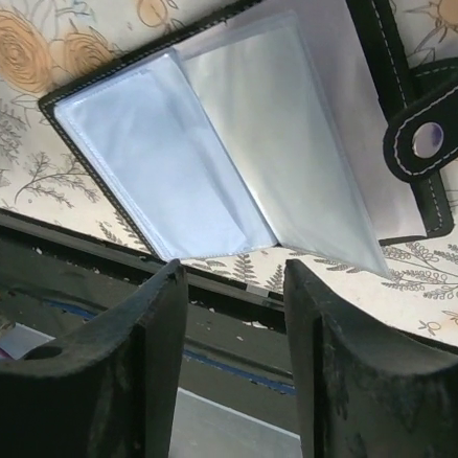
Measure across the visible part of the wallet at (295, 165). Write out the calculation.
Real span ≈ 10.9 cm
Edges: (219, 11), (342, 261)
Span in pixels = √((342 - 219)² + (261 - 11)²) = 279 px
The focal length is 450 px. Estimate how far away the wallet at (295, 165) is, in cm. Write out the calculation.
Depth = focal length · real span / span in pixels = 450 · 10.9 / 279 = 17.6 cm
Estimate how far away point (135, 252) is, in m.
0.274
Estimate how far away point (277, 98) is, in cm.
15.8
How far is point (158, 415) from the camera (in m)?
0.095
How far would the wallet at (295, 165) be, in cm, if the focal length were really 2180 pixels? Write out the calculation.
Depth = focal length · real span / span in pixels = 2180 · 10.9 / 279 = 85.2 cm
